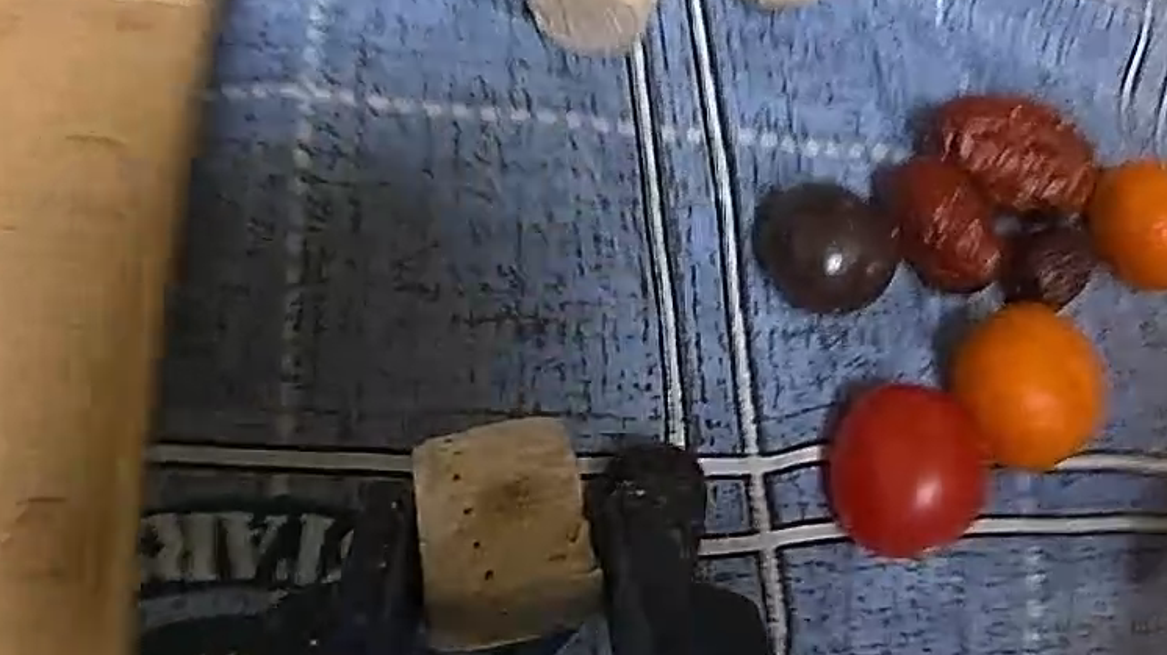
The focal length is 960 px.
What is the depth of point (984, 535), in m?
0.174
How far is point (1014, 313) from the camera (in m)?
0.172
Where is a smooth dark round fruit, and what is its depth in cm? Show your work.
Position in the image: (825, 241)
Endpoints: (827, 183), (827, 311)
Size in the image = 311 − 183 = 128 px
Real size ≈ 2.5 cm
Distance = focal length × real size ÷ size in the image = 960 × 2.5 ÷ 128 = 18.8 cm
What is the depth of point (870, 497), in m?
0.153
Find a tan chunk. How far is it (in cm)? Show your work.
Position in the image: (495, 494)
Endpoints: (480, 427), (521, 639)
Size in the image = √((521 − 480)² + (639 − 427)²) = 216 px
Real size ≈ 2.5 cm
Distance = focal length × real size ÷ size in the image = 960 × 2.5 ÷ 216 = 11.1 cm
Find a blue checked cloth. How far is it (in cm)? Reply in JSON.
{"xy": [441, 219], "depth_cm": 17.7}
